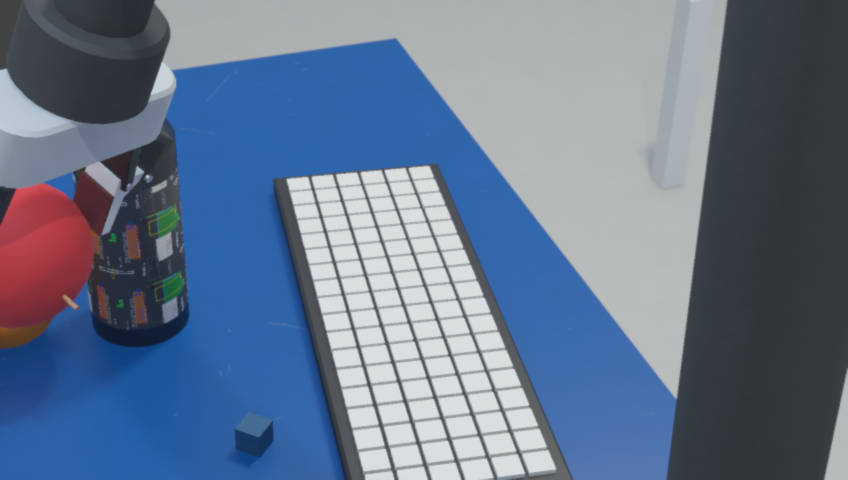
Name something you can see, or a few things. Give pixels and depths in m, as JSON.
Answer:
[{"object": "cube", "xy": [254, 434], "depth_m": 0.845}]

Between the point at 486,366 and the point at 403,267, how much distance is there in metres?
0.116

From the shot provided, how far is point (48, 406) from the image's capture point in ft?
2.900

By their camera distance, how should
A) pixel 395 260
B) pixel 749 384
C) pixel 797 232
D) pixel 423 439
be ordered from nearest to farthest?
1. pixel 797 232
2. pixel 749 384
3. pixel 423 439
4. pixel 395 260

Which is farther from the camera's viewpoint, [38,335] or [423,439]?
[38,335]

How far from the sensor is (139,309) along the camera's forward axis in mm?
916

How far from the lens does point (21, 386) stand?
0.898m

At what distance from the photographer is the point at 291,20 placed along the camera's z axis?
314.2 centimetres

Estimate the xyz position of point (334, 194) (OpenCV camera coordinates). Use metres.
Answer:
(-0.067, -0.034, 1.061)

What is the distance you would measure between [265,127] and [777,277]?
858 millimetres

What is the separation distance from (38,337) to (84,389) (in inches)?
2.56

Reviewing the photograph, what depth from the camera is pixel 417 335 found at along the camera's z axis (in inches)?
36.47

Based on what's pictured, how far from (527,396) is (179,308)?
239mm

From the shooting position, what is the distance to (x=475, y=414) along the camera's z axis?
86.8 centimetres

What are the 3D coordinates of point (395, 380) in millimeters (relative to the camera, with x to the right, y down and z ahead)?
(-18, 88, 889)

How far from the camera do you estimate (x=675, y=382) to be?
2.170 metres

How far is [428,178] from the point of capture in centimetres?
108.5

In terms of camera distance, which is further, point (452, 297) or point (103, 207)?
point (452, 297)
